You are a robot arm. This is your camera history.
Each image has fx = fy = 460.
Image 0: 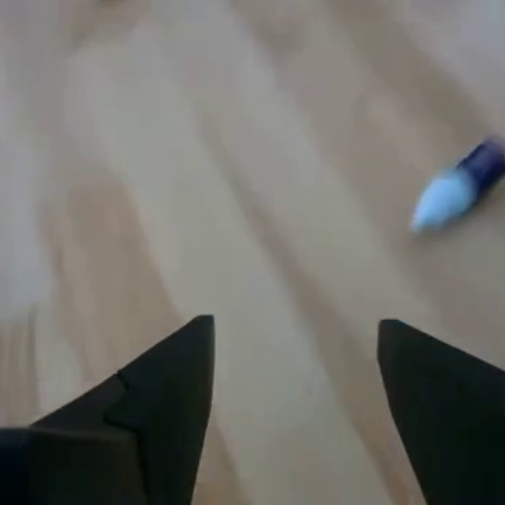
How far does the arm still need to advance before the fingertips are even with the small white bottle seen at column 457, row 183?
roughly 8.3 cm
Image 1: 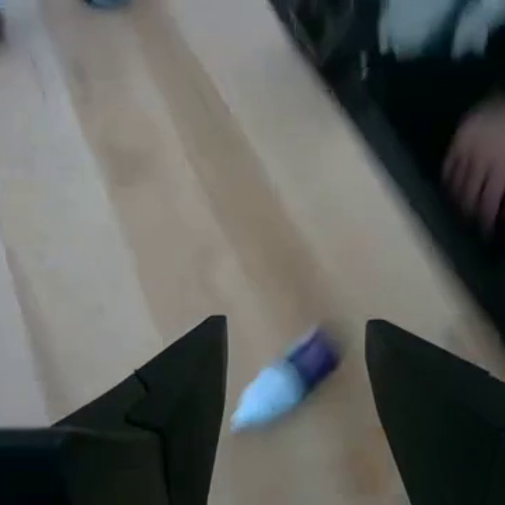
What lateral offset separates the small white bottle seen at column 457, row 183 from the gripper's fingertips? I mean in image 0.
right: 7.0 cm
